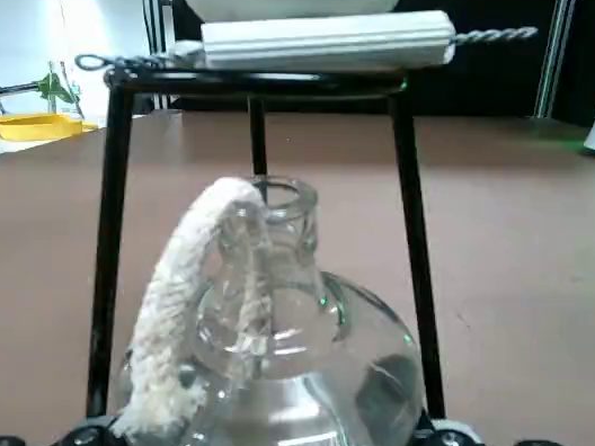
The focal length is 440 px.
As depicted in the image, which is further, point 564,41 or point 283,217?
point 564,41

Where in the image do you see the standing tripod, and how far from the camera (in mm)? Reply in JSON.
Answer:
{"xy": [423, 248], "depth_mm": 123}

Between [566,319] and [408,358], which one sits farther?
[566,319]

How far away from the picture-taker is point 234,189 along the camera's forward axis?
10.6cm

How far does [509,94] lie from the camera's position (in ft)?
4.283

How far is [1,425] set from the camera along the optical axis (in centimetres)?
16.3

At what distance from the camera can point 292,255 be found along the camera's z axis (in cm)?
11.8

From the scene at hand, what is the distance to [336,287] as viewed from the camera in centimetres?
13.0

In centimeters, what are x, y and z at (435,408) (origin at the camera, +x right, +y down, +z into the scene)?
(4.2, 5.7, 13.0)

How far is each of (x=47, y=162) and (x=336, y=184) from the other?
0.410 m

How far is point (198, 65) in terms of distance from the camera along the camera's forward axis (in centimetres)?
10.3

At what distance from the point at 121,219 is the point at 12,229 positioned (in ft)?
1.045

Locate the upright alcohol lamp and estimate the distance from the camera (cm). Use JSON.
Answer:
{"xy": [282, 382], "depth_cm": 10.8}

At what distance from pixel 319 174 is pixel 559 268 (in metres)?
0.321

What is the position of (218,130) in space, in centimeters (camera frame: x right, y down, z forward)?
(-16.8, -19.7, 94.1)

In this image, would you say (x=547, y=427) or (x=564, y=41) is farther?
(x=564, y=41)

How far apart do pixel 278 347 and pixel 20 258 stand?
0.904ft

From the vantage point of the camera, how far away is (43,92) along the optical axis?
1.086 m

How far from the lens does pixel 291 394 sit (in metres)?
0.106
